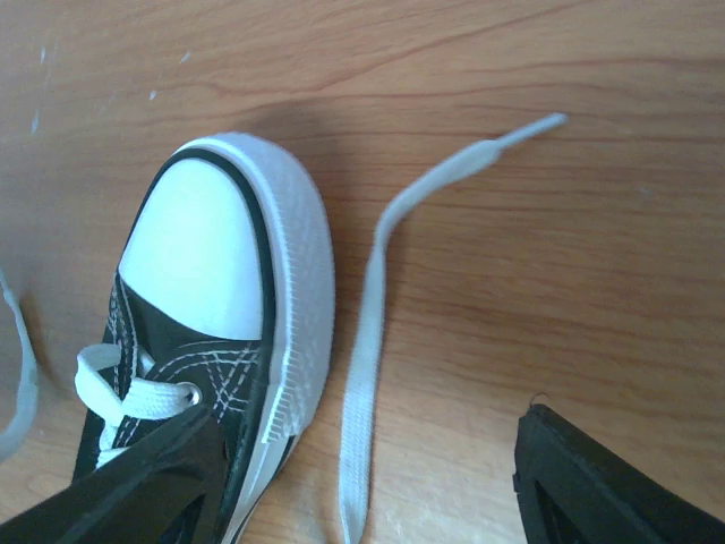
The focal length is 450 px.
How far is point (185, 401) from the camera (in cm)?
12.6
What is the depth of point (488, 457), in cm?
12.7
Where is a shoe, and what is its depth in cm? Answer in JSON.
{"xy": [222, 305], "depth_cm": 12.3}
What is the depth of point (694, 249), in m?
0.107
